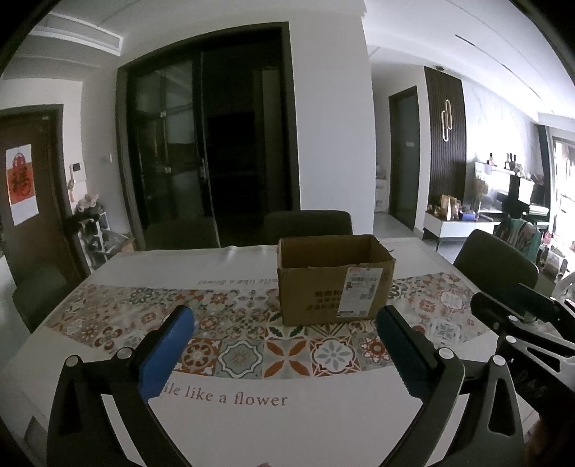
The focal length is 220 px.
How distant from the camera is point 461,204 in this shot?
2330 millimetres

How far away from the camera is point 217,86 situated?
55.53 inches

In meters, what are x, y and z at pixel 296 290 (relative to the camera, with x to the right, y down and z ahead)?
(0.022, 0.089, 0.421)

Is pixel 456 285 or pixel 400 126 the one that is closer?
pixel 456 285

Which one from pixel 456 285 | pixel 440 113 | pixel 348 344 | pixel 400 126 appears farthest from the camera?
pixel 400 126

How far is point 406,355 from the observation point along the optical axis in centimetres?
7.4

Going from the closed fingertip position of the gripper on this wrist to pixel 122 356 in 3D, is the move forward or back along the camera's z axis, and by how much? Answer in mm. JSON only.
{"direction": "back", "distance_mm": 70}

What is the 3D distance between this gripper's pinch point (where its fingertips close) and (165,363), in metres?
0.077

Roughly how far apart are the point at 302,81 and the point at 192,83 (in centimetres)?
90.4

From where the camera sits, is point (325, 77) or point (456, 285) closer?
point (456, 285)

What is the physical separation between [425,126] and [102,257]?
3912mm

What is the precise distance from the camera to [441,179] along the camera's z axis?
2.235 m

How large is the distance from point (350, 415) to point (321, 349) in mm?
158

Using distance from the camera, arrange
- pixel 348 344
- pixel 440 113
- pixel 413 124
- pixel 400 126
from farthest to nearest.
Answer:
pixel 400 126
pixel 413 124
pixel 440 113
pixel 348 344

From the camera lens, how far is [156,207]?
1781 mm

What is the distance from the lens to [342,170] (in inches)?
60.82

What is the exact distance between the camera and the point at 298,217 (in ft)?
2.953

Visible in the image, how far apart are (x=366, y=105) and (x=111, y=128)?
217.9 centimetres

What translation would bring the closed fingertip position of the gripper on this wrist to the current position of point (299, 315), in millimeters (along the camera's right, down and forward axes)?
(30, 117, 320)

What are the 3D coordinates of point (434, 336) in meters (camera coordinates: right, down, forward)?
(0.332, 0.205, 0.376)

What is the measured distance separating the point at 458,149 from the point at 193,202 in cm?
321.0

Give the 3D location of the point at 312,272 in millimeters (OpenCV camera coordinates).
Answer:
(51, 53, 404)

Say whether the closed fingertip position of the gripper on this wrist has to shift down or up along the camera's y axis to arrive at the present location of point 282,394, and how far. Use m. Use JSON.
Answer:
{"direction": "down", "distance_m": 0.219}

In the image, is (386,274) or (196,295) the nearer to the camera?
(386,274)

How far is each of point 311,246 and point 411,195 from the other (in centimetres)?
306.0

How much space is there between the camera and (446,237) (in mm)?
2117

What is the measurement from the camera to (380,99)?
2987mm
